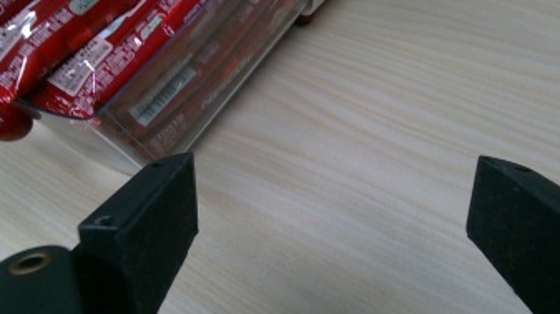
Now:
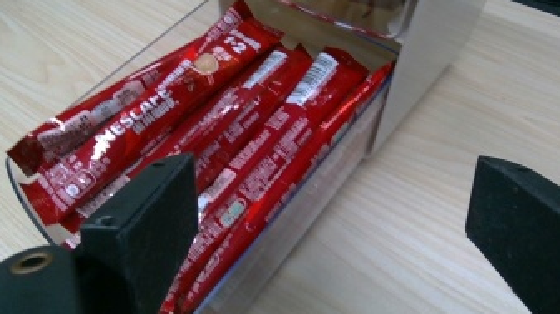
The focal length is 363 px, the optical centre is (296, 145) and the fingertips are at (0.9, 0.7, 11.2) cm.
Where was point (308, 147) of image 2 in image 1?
out of view
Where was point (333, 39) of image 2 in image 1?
out of view
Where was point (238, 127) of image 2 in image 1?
out of view
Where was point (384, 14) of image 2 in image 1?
out of view
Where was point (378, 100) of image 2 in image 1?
out of view
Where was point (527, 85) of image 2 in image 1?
out of view
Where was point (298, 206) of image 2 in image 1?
[227, 30]
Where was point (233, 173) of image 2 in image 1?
out of view
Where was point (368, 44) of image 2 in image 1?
out of view
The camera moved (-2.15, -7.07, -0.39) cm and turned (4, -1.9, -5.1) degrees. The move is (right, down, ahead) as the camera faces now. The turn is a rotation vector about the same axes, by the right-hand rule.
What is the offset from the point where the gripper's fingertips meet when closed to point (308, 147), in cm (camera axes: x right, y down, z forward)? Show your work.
Match in image 1: out of view, so can't triangulate
Estimated depth ≈ 15.9 cm
Right of the camera = (x − centre x) × depth / focal length = (308 − 296) × 15.9 / 363 = 0.5 cm
Down from the camera = (y − centre y) × depth / focal length = (147 − 145) × 15.9 / 363 = 0.1 cm
From the fingertips = (right, down, depth) − fingertips = (0.5, 0.1, 15.9) − (0.9, 0.7, 11.2) = (-0.4, -0.6, 4.7) cm
If I closed now, would that point be between the fingertips? no
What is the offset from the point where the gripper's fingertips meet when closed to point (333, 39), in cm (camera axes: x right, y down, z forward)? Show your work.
Match in image 1: out of view, so can't triangulate
Estimated depth ≈ 19.1 cm
Right of the camera = (x − centre x) × depth / focal length = (333 − 296) × 19.1 / 363 = 1.9 cm
Down from the camera = (y − centre y) × depth / focal length = (39 − 145) × 19.1 / 363 = -5.6 cm
From the fingertips = (right, down, depth) − fingertips = (1.9, -5.6, 19.1) − (0.9, 0.7, 11.2) = (1.0, -6.3, 7.9) cm
If I closed now, would that point be between the fingertips? no
